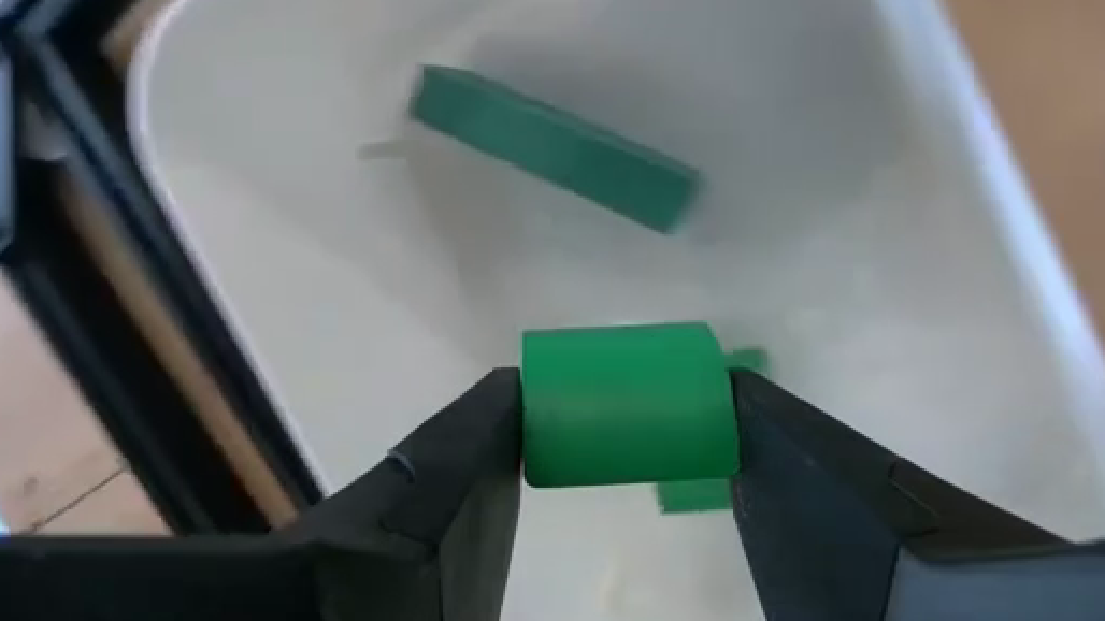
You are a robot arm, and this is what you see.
Prompt: A gripper starting at the camera moves straight at a fixed speed. Which of the green block at pixel [626, 402] or the green bar at pixel [555, 147] takes less time to reach?
Response: The green block

Prompt: Picture a shutter sliding up over the image from the bottom. Which gets covered first: the green bar at pixel [555, 147] or the green block at pixel [626, 402]?
Response: The green block

